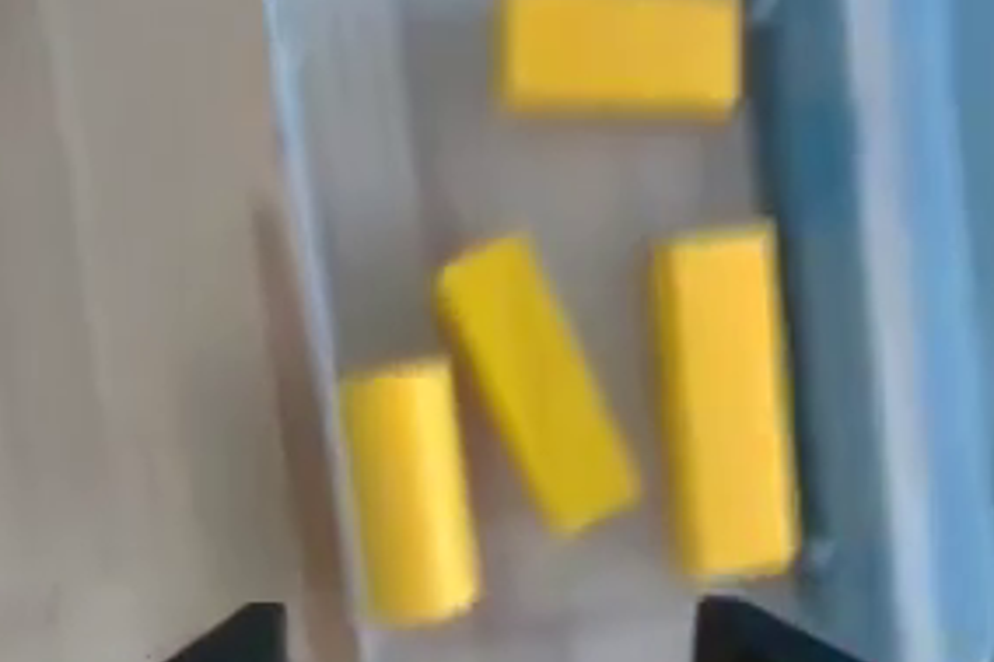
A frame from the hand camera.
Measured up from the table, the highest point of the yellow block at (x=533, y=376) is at 2 cm.
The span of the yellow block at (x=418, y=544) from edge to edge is 3 cm.
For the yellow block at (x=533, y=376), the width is 3 cm.
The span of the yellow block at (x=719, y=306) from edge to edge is 3 cm.
